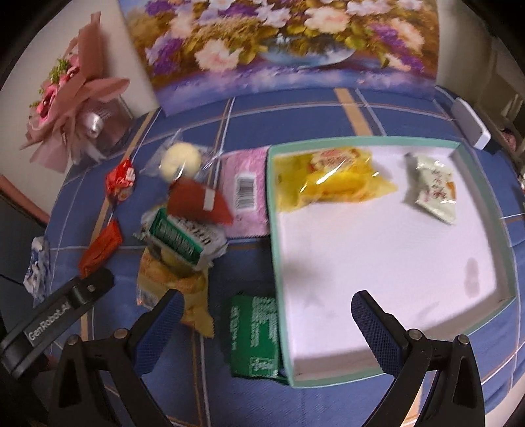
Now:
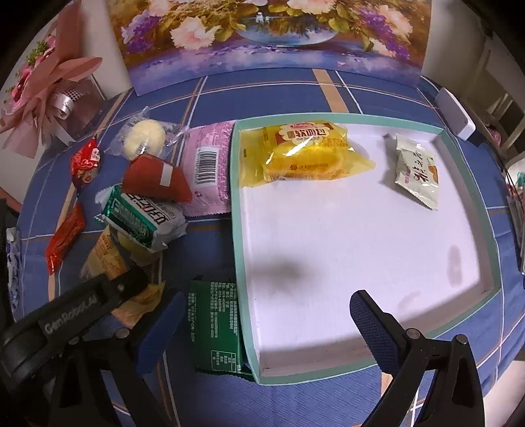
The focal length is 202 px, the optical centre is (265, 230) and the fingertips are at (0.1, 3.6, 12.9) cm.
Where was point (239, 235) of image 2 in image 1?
[277, 255]
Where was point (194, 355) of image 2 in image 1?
[233, 362]
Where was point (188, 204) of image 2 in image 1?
[230, 226]
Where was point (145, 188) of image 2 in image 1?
[190, 211]
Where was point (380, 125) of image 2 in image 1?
[401, 145]
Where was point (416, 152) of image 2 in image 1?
[435, 170]
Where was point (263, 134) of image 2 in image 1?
[296, 162]
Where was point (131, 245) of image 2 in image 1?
[176, 262]
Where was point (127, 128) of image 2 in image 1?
[162, 151]
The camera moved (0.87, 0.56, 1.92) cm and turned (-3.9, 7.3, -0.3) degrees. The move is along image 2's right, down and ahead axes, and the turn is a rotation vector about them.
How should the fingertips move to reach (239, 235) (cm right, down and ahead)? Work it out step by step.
In image 1: (277, 255)
Lens distortion: too large to triangulate
Depth ≈ 14.3 cm
Right of the camera = (x - centre x) × depth / focal length = (239 - 265) × 14.3 / 202 = -1.8 cm
Down from the camera = (y - centre y) × depth / focal length = (235 - 230) × 14.3 / 202 = 0.4 cm
Offset = (right, down, depth) - fingertips = (-1.8, 0.4, 14.3) - (0.1, 3.6, 12.9) = (-1.9, -3.2, 1.4) cm
Would closing now pinch that exact spot? no
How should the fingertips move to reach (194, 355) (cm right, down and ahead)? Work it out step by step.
In image 1: (233, 362)
Lens distortion: too large to triangulate
Depth ≈ 11.7 cm
Right of the camera ≈ -5.1 cm
Down from the camera ≈ 8.9 cm
Offset = (right, down, depth) - fingertips = (-5.1, 8.9, 11.7) - (0.1, 3.6, 12.9) = (-5.2, 5.3, -1.2) cm
Would closing now pinch that exact spot? no
